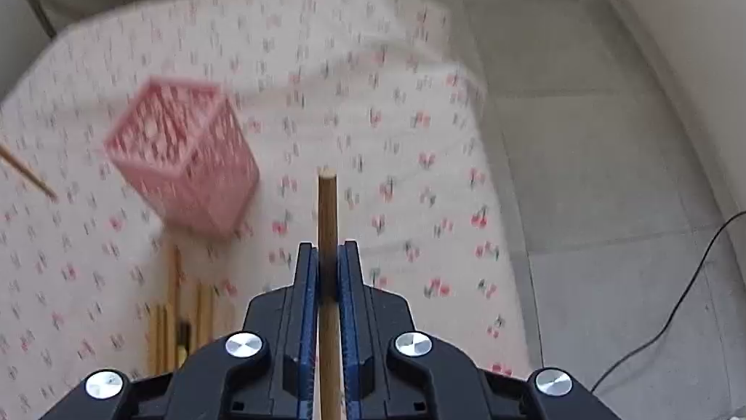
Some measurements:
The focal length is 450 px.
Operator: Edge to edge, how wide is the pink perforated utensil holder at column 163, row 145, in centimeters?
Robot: 12.0 centimeters
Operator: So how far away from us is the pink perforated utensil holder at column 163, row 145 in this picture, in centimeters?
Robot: 32.0 centimeters
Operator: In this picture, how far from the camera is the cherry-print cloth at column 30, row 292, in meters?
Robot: 0.325 meters
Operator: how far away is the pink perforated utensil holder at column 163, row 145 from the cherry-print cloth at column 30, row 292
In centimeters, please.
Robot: 19.7 centimeters
